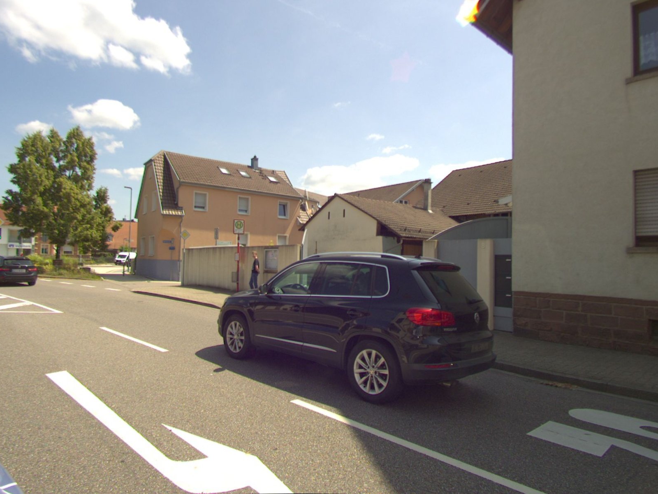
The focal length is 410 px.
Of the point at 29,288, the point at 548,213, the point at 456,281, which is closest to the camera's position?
the point at 456,281

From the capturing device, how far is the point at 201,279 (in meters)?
20.3

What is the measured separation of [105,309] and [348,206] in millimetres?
15998

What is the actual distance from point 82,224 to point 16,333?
28.8 m

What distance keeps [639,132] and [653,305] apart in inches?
113

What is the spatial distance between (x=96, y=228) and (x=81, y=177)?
16.0 ft

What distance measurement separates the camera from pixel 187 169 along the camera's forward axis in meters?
30.9

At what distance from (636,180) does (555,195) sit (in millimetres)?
1245

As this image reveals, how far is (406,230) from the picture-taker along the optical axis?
2279 cm

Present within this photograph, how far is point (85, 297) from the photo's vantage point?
1501cm

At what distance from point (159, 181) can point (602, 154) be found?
2802 centimetres

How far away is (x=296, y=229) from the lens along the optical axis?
35.2m

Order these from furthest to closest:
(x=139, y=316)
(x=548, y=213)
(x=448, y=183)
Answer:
(x=448, y=183), (x=139, y=316), (x=548, y=213)

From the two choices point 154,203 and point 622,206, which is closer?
point 622,206

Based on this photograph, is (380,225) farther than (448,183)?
No

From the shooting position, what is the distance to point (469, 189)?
33629mm

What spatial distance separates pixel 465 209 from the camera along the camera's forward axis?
30.7 metres

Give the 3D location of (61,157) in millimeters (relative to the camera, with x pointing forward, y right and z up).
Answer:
(31004, -21186, 6892)

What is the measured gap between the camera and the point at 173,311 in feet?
38.5

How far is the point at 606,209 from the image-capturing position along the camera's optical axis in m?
7.76

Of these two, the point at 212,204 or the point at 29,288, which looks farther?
the point at 212,204

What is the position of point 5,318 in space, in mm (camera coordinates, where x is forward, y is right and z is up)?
(9209, -7662, -1632)

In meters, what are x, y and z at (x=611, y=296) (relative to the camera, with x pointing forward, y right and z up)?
(7.70, 5.01, -0.85)
